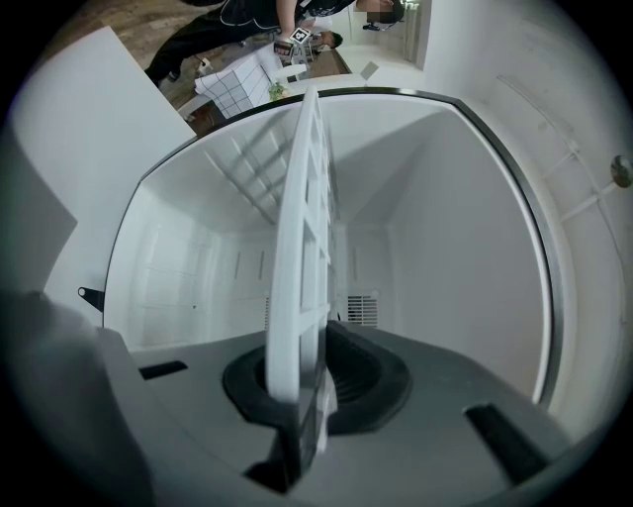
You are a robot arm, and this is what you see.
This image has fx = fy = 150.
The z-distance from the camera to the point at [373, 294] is 0.195 m.
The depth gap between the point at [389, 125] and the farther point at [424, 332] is 0.033 m.
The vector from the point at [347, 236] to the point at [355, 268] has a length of 0.049 m.
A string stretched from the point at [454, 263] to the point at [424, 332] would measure 0.086 m.
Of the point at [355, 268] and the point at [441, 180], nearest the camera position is the point at [441, 180].
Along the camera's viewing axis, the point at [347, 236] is 0.215 m out.
